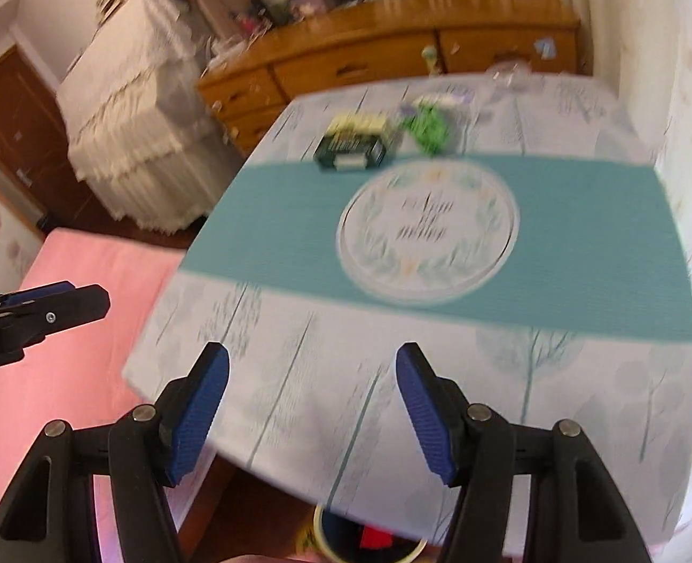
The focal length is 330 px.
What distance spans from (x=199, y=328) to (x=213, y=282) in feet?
0.228

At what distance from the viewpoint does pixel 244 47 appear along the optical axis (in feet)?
3.159

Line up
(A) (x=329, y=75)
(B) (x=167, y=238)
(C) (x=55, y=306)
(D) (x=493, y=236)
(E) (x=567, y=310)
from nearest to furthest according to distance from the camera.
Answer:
(C) (x=55, y=306) → (E) (x=567, y=310) → (D) (x=493, y=236) → (A) (x=329, y=75) → (B) (x=167, y=238)

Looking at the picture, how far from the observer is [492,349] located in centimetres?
26.0

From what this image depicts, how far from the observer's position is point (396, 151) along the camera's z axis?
438 millimetres

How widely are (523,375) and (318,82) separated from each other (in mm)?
879

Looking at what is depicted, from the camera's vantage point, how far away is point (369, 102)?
1.784ft

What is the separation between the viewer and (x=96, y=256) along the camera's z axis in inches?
35.55

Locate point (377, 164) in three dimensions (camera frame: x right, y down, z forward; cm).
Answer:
(4.5, -15.7, 42.7)

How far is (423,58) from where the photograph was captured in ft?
2.081

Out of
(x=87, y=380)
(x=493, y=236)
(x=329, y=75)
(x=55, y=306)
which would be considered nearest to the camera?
(x=55, y=306)

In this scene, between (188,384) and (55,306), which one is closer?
(188,384)

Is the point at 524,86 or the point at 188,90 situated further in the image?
the point at 188,90

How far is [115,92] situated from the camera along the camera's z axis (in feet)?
3.430

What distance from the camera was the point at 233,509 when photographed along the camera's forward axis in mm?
840

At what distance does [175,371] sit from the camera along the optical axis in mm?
360

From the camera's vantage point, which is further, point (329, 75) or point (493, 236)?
point (329, 75)

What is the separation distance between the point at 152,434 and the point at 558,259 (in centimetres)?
33.6

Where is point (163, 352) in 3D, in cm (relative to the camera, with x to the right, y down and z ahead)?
(-24.1, 9.9, 38.4)

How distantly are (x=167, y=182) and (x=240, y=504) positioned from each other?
1452mm

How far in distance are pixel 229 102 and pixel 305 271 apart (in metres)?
0.913

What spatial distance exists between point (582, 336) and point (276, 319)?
0.309 meters

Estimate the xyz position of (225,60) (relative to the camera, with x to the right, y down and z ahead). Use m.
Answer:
(-0.431, -0.819, 0.961)
